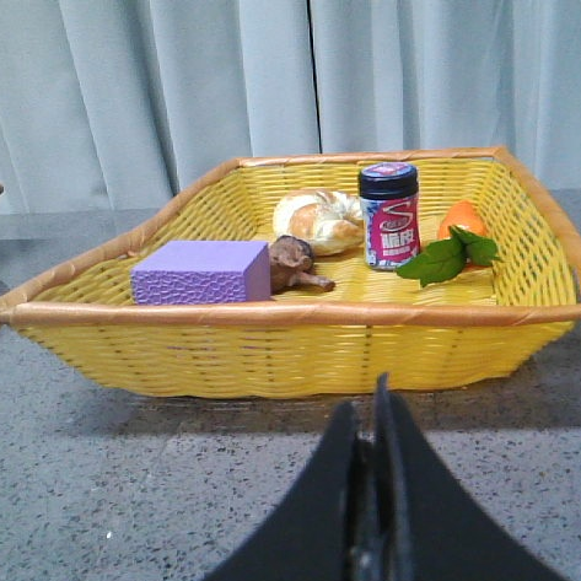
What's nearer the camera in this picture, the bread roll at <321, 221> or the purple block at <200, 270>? The purple block.
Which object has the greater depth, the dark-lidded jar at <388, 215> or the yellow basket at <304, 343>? The dark-lidded jar.
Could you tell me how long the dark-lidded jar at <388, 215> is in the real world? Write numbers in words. Nine centimetres.
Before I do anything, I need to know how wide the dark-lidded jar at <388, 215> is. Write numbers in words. Four centimetres.
